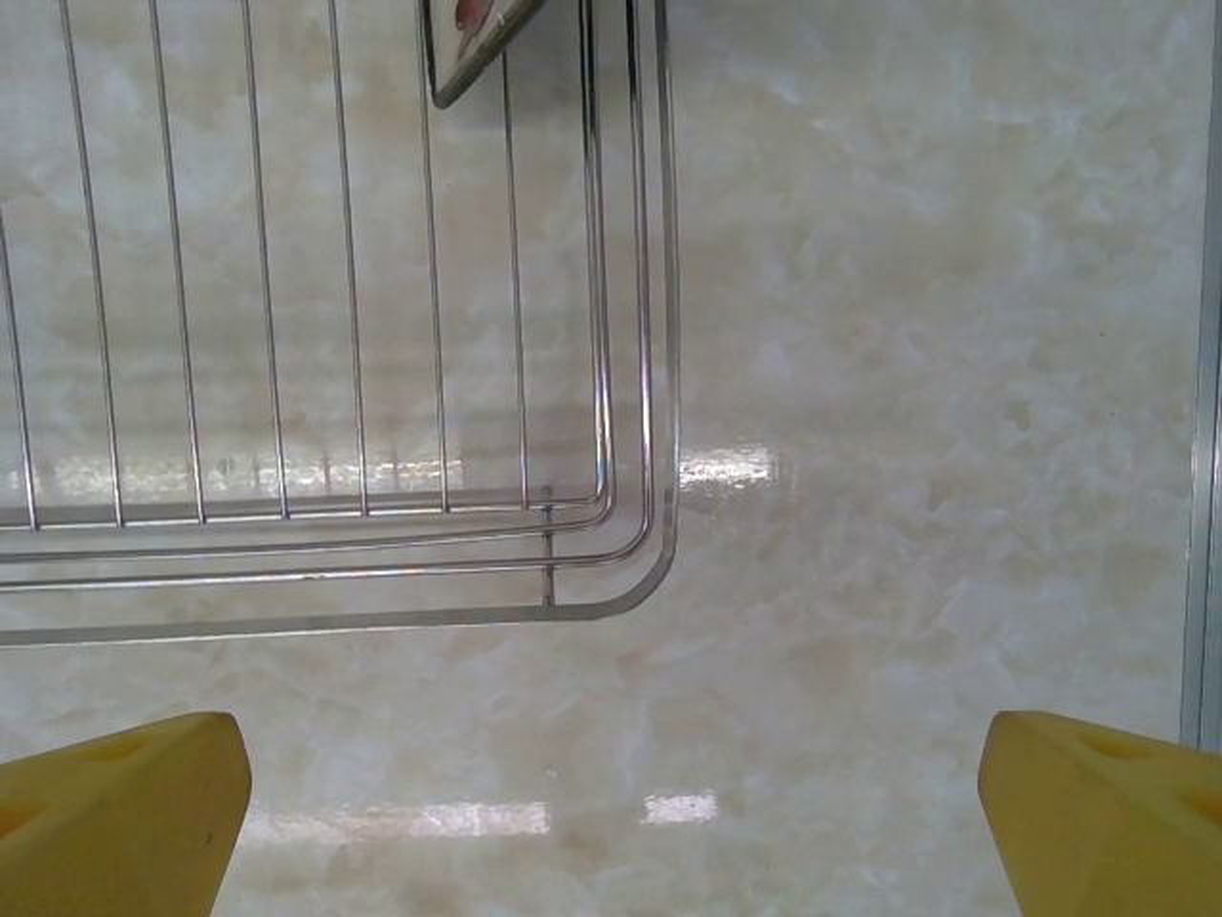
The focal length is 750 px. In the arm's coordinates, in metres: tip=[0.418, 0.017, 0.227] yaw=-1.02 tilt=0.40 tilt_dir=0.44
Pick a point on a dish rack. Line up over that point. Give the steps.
Dish rack: pixel (340, 348)
Going straight down, the gripper lands at: (591, 546)
Gap right in the image ~ -0.098 m
Gap up in the image ~ 0.070 m
Image right, in the arm's axes = (cos(yaw), sin(yaw)) = (cos(-1.02), sin(-1.02)) = (0.523, -0.852)
Image up, in the arm's axes = (-sin(yaw), cos(yaw)) = (0.852, 0.523)
Move = gap right * image right + gap up * image up = -0.098 * (0.523, -0.852) + 0.070 * (0.852, 0.523) = (0.008, 0.120) m
Target = tip + move = (0.418, 0.017) + (0.008, 0.120) = (0.426, 0.137) m
Distance to move = sqrt(0.008**2 + 0.120**2) = 0.120 m
Already lined up (within 0.02 m)? 0.120 >= 0.02, so no
